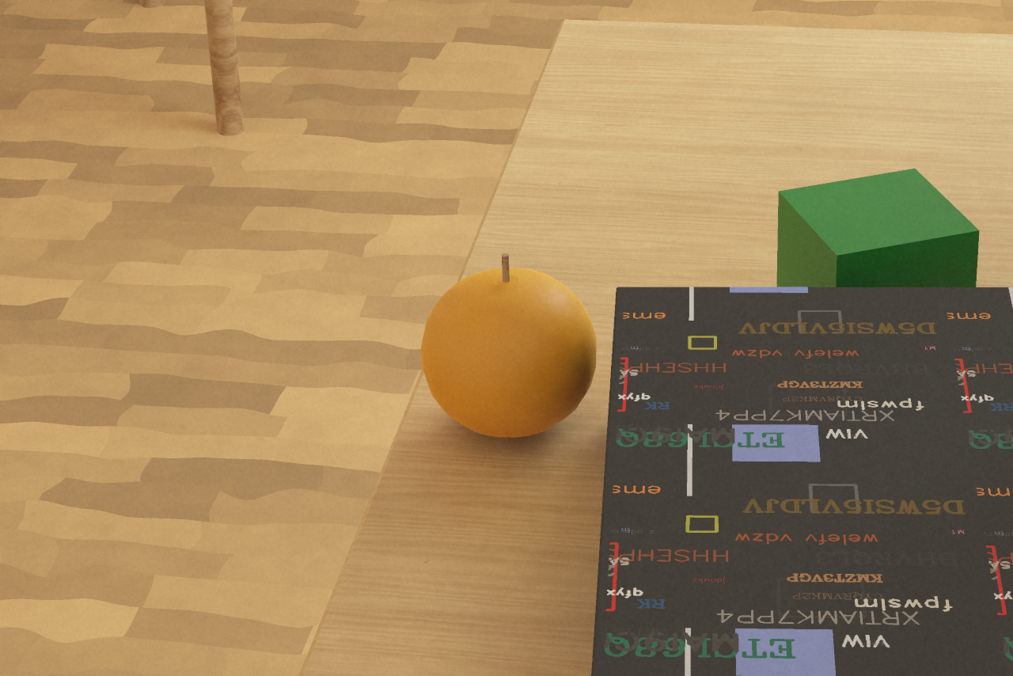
### Which is the more faraway one, the surface at 916,423 or the surface at 171,215?
A. the surface at 171,215
B. the surface at 916,423
A

### how far is it the surface at 198,462 to the surface at 658,223
A. 234 centimeters
B. 109 centimeters
B

### how far is it the surface at 589,586 to the surface at 916,423
A. 12 centimeters
B. 2 centimeters
C. 5 centimeters
D. 26 centimeters
A

### The surface at 879,392 or the surface at 658,223: which one is farther away from the camera?
A. the surface at 879,392
B. the surface at 658,223
B

